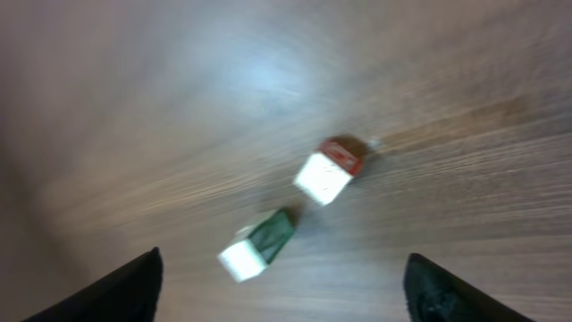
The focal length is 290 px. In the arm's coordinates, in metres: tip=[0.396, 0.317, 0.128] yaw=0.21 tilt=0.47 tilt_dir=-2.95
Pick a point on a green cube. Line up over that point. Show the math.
Green cube: pixel (259, 243)
Spot straight below the gripper: (372, 137)
Gap right in the picture ≈ -0.070 m
Gap up in the picture ≈ -0.087 m
Picture right, in the arm's axes = (cos(yaw), sin(yaw)) = (cos(0.21), sin(0.21)) = (0.978, 0.208)
Picture up, in the arm's axes = (-sin(yaw), cos(yaw)) = (-0.208, 0.978)
Move = gap right * picture right + gap up * picture up = -0.070 * (0.978, 0.208) + (-0.087) * (-0.208, 0.978) = (-0.050, -0.100) m
Target = tip + move = (0.396, 0.317) + (-0.050, -0.100) = (0.346, 0.217) m
Length of the move = sqrt((-0.050)^2 + (-0.100)^2) = 0.112 m
Already lined up (within 0.02 m)? 0.112 >= 0.02, so no
